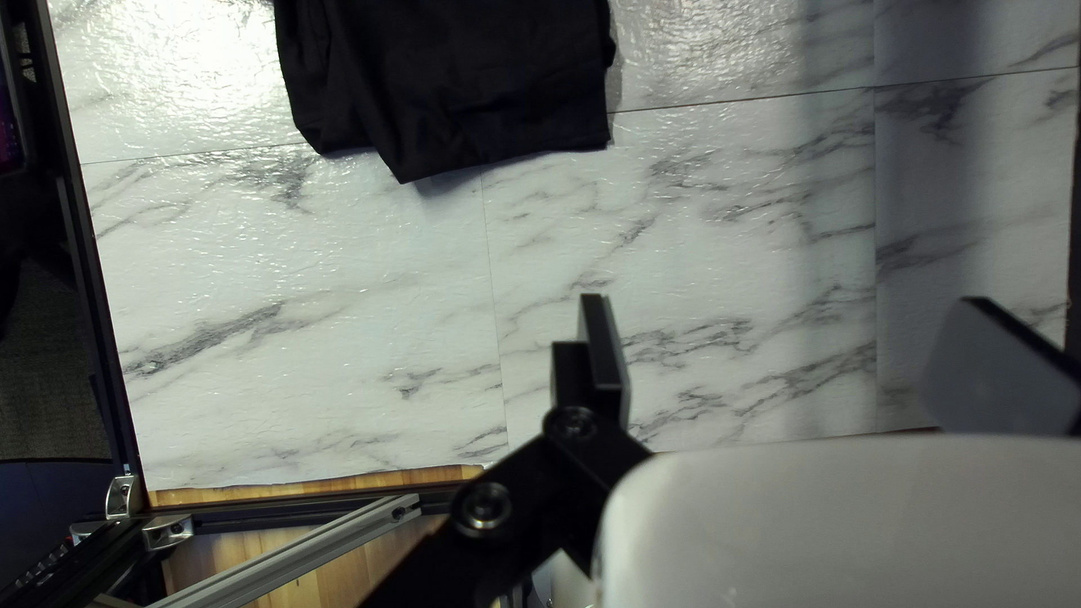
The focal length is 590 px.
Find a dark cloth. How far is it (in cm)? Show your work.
Pixel: (456, 83)
Opposite edges: (287, 91), (603, 91)
Size in the image = 603 - 287 = 316 px
Real size ~ 23.7 cm
Distance = focal length * real size / size in the image = 590 * 23.7 / 316 = 44.2 cm
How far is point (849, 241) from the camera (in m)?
0.47
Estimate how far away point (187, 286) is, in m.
0.47
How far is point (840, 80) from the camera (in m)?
0.45
